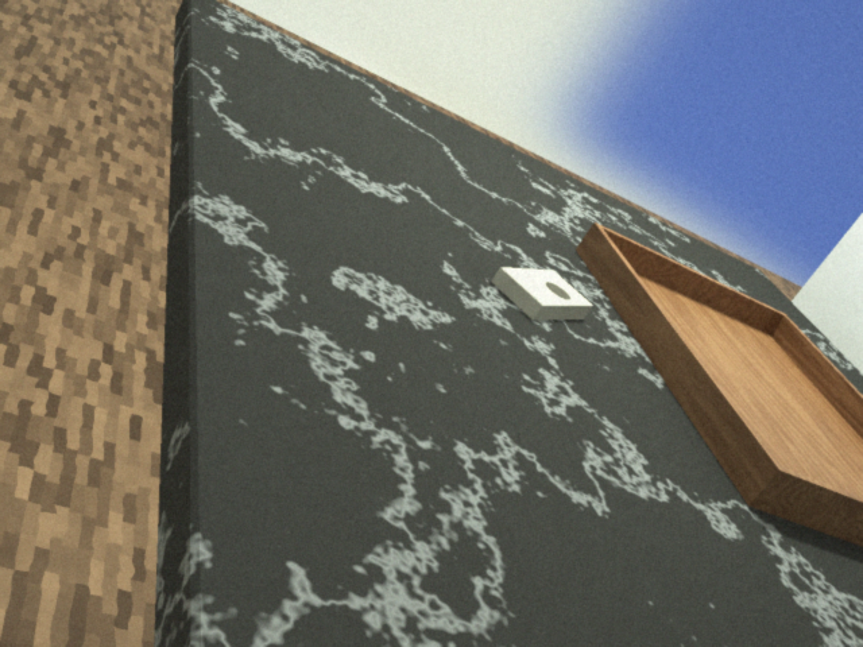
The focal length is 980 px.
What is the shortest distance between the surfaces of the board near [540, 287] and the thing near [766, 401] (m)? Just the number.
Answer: 0.05
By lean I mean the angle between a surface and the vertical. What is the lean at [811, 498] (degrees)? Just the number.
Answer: 0
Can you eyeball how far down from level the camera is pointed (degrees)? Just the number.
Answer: 23
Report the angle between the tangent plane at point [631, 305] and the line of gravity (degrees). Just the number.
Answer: 0
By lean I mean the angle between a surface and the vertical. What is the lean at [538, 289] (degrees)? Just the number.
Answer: 89
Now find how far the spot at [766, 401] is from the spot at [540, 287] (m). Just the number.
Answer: 0.19
